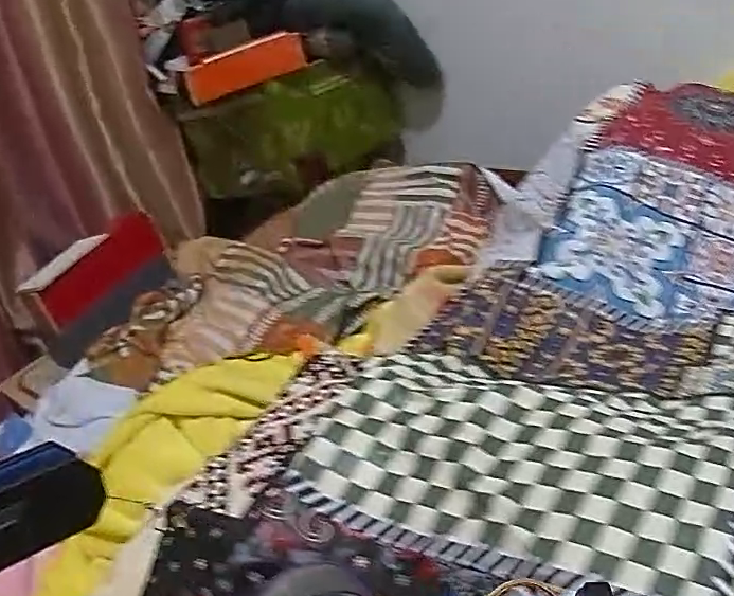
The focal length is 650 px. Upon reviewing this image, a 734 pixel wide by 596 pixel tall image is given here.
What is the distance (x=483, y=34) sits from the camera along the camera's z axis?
5.178 feet

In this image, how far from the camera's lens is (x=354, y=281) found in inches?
39.44

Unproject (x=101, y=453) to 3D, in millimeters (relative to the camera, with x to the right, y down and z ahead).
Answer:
(-242, 125, 542)

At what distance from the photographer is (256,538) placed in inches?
12.98

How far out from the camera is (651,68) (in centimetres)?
135.0

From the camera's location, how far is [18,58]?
1546 mm

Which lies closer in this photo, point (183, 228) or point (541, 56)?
point (541, 56)

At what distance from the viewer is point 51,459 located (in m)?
0.156

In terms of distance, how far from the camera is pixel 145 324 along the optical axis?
928 millimetres

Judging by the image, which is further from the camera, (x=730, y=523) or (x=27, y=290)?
(x=27, y=290)

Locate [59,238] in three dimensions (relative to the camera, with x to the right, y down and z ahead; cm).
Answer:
(-86.6, -20.3, 170.3)

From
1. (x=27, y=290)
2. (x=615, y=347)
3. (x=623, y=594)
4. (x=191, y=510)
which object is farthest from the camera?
(x=27, y=290)

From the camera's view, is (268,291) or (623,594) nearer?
(623,594)

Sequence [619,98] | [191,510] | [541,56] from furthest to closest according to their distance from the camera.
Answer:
[541,56] > [619,98] > [191,510]

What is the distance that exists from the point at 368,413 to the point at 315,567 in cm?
12.5

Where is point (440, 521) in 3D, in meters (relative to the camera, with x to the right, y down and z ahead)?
(0.035, 0.112, 0.315)

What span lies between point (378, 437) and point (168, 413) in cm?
24.4

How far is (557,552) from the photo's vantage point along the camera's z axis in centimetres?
26.5

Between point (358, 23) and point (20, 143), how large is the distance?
3.074 ft

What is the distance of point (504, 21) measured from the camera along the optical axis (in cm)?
151.8

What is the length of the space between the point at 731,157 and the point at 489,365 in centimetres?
36.8

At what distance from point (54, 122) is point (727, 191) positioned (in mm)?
1663

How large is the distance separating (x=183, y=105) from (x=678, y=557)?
168.0 centimetres
